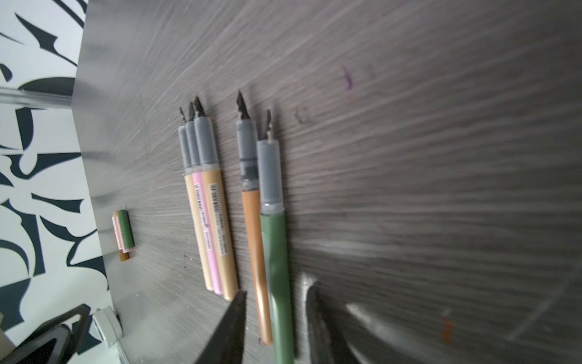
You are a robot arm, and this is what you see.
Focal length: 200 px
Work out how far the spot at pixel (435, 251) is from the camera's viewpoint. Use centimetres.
6.2 cm, roughly.
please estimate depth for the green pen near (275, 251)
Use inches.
It's roughly 3.8 in from the lens.
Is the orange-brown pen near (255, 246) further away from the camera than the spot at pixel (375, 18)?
yes
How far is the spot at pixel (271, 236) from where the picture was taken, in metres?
Looks like 0.096 m.
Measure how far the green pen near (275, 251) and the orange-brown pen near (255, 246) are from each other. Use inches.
I get 0.6 in.
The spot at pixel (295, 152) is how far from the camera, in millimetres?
Roughly 92 mm from the viewpoint.
